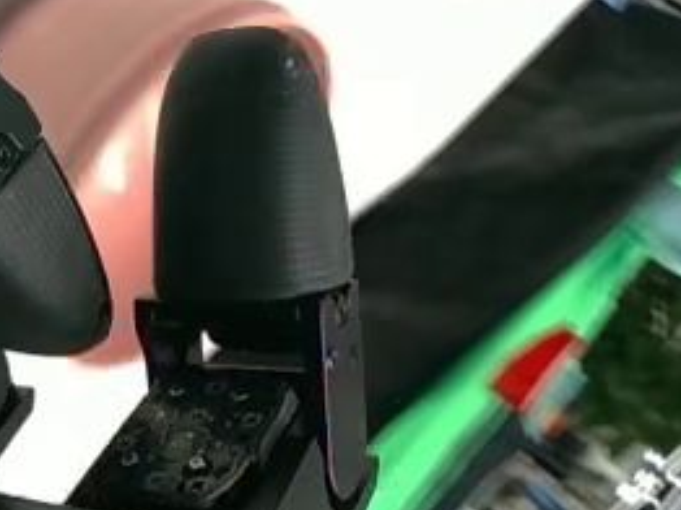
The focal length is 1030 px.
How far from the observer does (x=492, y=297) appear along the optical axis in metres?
0.869

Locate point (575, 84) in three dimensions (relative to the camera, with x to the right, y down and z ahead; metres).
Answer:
(0.203, -0.147, 0.929)

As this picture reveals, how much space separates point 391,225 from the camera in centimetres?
87.6

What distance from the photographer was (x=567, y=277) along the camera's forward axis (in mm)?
884

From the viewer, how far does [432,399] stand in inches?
33.24

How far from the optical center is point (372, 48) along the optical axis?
56.6 centimetres

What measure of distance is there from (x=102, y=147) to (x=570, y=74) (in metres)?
0.704

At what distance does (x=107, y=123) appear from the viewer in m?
0.290

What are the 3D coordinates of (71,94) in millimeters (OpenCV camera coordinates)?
(-78, -46, 294)

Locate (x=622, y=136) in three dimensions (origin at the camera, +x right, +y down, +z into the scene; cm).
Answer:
(24.1, -10.0, 92.1)

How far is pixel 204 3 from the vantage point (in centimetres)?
31.8

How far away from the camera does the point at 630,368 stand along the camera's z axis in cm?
311.1

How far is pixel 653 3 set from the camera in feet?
3.145
